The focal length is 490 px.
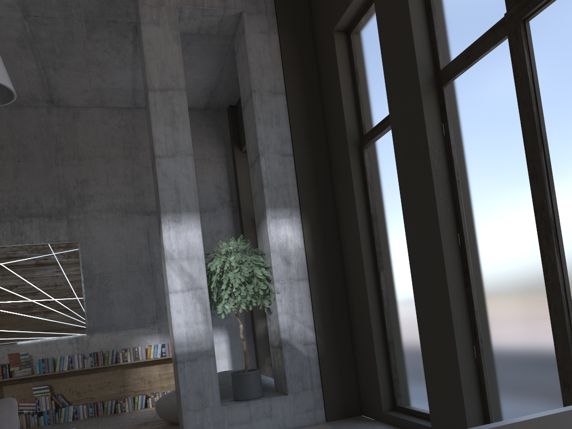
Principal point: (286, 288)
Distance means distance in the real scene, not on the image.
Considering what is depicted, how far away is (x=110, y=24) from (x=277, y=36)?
2.19m

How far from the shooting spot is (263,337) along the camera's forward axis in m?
8.66

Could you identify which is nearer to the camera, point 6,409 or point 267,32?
point 6,409

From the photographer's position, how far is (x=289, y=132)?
5642mm

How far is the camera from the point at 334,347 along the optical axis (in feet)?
18.3

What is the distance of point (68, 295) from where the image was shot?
7892mm

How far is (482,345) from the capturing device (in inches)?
152

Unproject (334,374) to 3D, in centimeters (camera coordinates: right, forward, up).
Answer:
(55, 554, -97)

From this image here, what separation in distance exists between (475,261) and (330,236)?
6.90 feet

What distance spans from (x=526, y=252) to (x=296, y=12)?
4.18 meters

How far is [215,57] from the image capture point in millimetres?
7221

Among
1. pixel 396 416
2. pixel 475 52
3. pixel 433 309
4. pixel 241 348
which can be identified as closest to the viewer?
pixel 475 52

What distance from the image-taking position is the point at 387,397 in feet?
16.9

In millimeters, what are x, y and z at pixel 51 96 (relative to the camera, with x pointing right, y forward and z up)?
(-3723, 7783, 3041)

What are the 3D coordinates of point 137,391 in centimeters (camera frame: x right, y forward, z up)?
(-245, 809, -170)

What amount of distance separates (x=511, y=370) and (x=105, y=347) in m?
6.39

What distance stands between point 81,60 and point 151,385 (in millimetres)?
5023

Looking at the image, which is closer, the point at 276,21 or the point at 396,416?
the point at 396,416

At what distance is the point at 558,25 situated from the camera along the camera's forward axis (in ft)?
9.71

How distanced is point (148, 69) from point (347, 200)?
2552 millimetres

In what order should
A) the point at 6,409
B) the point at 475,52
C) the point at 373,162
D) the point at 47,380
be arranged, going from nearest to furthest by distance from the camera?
1. the point at 6,409
2. the point at 475,52
3. the point at 373,162
4. the point at 47,380

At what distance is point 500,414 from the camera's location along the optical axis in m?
3.76

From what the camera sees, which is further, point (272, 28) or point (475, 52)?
point (272, 28)
